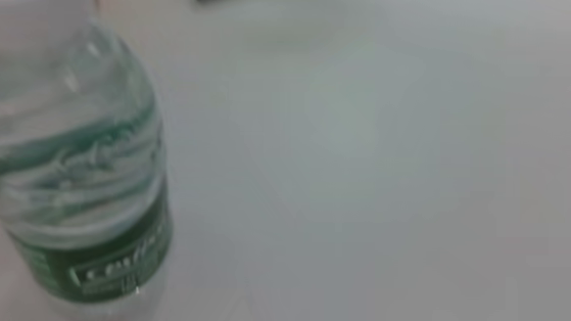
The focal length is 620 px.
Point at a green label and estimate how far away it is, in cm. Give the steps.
Pixel: (104, 272)
Edge pixels: (35, 277), (170, 232)
Apparent span = sqrt((170 - 35)^2 + (277 - 232)^2) = 142 px
Real span ≈ 5.1 cm
Depth = focal length * real span / apparent span = 620 * 5.1 / 142 = 22.3 cm
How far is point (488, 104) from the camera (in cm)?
34.0
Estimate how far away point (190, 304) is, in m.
0.269
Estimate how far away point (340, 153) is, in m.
0.317
